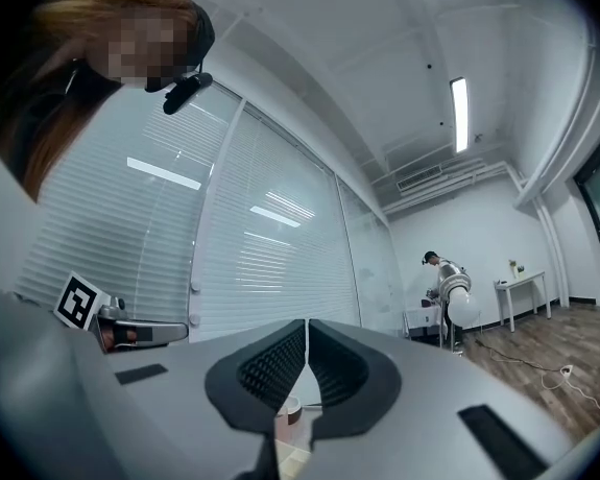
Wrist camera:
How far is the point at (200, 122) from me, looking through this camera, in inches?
Looks like 23.6 in.
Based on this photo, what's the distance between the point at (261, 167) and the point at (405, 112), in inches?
approx 97.7 in
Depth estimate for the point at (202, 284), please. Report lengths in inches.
I'd say 18.1 in.
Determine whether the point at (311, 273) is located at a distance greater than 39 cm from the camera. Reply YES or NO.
YES
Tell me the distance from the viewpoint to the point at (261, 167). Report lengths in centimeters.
The camera is 83.3 cm from the point at (261, 167).
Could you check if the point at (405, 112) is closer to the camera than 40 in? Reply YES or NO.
NO
